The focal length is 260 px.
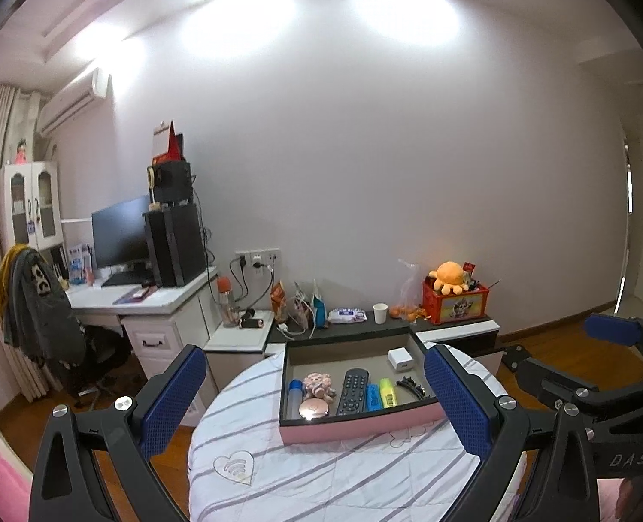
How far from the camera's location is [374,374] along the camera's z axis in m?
0.496

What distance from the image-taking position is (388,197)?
132.3 cm

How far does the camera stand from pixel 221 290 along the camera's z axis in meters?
1.256

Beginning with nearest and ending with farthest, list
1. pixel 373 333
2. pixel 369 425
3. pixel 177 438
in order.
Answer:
pixel 369 425 → pixel 373 333 → pixel 177 438

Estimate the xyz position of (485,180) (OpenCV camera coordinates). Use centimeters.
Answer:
(96.3, -47.6, 128.5)

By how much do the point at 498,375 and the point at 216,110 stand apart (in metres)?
2.269

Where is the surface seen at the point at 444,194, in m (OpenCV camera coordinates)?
(0.675, -0.370, 1.310)

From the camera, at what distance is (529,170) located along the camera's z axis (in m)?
1.256

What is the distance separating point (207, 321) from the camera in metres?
1.208

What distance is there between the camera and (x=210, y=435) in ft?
1.135

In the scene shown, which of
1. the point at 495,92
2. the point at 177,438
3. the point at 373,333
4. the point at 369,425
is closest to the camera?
the point at 369,425

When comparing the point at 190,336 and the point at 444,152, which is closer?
the point at 190,336

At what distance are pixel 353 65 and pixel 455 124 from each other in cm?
65.5

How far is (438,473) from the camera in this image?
0.248 m

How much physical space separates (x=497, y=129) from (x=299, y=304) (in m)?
1.585

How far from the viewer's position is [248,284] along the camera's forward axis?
1.422 m

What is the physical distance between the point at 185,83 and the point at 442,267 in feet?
5.919

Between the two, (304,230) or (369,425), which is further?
(304,230)

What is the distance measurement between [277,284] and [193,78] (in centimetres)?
134.4

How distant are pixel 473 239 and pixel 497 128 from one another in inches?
28.84

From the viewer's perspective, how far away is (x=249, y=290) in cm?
143.1

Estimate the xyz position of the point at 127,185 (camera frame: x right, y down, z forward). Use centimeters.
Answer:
(-122.3, -49.8, 130.0)

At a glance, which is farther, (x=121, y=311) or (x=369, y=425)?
(x=121, y=311)
